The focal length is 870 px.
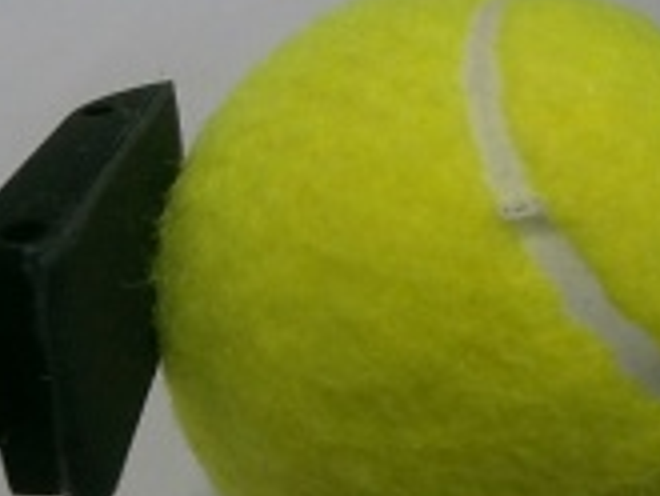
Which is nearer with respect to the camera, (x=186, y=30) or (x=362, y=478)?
(x=362, y=478)

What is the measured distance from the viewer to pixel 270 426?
0.081m

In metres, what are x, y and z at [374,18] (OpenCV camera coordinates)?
(0.004, -0.023, 0.085)

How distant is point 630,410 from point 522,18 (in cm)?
3.8

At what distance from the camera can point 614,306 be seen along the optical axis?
0.231ft

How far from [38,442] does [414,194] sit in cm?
4.1

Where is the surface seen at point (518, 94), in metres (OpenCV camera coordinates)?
(0.017, -0.014, 0.075)

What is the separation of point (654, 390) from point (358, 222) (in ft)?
0.095

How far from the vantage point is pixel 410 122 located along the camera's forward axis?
0.249 ft

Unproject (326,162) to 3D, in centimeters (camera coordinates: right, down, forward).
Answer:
(0.0, -0.8, 7.8)

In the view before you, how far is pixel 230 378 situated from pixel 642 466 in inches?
1.50

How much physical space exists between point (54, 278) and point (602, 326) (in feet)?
0.152

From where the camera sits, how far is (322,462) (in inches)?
3.09

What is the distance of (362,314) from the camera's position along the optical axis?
0.243ft

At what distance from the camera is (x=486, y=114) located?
7.4 cm

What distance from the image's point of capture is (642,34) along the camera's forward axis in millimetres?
83

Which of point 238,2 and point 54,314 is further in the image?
point 238,2

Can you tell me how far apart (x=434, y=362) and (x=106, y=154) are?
0.042 metres

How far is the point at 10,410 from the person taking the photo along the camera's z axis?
0.269 ft

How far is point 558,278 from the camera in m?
0.070

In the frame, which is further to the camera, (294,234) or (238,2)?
(238,2)
